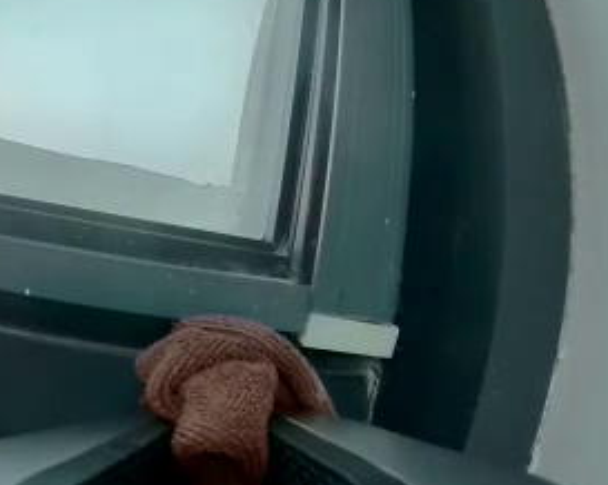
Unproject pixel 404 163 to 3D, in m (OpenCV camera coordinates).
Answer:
(0.033, -0.026, 0.111)

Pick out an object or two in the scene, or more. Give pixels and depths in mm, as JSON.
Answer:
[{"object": "reddish-brown cloth", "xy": [221, 377], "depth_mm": 88}]

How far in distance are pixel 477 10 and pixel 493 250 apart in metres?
0.089

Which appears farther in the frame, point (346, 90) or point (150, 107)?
point (150, 107)

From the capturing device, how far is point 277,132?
14.8 centimetres

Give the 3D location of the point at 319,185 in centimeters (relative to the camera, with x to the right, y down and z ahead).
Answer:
(0.5, -1.8, 10.9)

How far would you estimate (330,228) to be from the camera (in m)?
0.102

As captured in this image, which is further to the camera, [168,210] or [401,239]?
[168,210]

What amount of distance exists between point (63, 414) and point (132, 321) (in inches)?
1.59

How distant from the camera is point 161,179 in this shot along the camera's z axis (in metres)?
0.161

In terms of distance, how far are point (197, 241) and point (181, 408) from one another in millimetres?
55

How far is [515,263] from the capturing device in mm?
98

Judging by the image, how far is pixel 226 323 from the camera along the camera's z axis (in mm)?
96

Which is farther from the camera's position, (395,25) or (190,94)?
(190,94)

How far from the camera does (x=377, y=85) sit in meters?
0.110

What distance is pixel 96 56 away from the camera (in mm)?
147

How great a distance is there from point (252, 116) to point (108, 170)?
0.275 ft

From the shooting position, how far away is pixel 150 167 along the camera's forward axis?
6.27 inches
